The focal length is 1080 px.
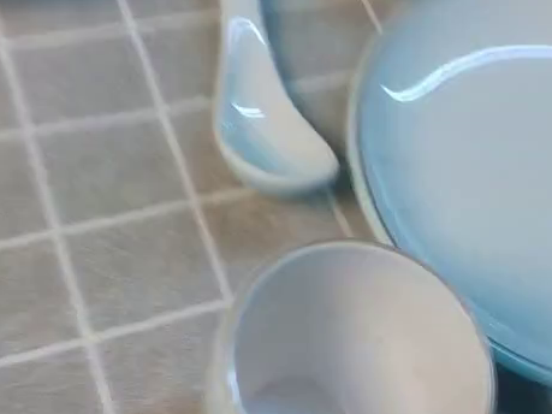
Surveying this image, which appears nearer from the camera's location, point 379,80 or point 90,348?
point 90,348

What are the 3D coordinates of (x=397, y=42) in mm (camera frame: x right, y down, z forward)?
(46, -62, 408)

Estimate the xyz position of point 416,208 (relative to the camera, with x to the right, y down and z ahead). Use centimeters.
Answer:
(5.0, 0.1, 38.4)

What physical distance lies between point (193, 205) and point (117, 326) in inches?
2.06

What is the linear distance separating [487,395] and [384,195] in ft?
0.357

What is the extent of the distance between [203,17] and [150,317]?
12.6 cm

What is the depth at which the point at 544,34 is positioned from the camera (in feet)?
1.431

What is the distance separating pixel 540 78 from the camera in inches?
16.91

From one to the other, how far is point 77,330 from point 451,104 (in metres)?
0.166

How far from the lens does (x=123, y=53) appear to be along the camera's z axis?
397mm

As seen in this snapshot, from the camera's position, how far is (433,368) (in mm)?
306

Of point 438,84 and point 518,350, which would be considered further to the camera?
point 438,84

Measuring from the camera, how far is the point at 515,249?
0.388 m

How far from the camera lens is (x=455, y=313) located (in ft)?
0.962

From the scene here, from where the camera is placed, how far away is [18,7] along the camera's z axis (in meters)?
0.396

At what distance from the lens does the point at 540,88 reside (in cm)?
42.7

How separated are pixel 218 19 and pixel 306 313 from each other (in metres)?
0.149

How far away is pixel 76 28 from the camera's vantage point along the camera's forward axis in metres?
0.398

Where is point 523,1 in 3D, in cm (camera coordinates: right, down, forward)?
(9.9, -8.2, 43.6)
